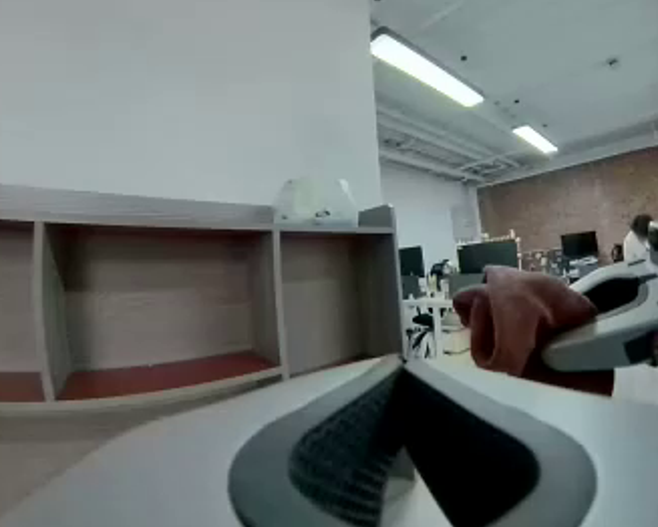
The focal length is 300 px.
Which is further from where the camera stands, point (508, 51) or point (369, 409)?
point (508, 51)

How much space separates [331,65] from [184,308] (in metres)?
0.648

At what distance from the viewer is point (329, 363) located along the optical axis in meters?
0.659

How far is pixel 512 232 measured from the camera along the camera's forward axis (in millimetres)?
4309

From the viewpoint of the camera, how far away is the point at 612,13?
1120 mm

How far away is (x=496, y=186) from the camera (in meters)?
4.404

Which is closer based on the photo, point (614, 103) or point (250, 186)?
point (250, 186)

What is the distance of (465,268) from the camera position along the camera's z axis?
291.4cm

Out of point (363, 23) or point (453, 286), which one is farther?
point (453, 286)

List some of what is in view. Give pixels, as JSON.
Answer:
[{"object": "cloth", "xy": [520, 318]}, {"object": "shelf", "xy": [109, 302]}]

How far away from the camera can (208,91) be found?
20.11 inches

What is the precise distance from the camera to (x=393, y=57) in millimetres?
1622

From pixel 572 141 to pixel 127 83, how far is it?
519.6cm

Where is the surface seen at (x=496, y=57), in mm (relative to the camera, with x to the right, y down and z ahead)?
(1370, -1739, 1928)

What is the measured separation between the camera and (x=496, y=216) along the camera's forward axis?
175.57 inches

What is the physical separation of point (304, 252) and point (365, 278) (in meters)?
0.149

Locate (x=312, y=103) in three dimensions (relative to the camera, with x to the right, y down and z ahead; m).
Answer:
(-0.048, -0.367, 0.648)

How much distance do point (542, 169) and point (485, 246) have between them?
8.343 feet
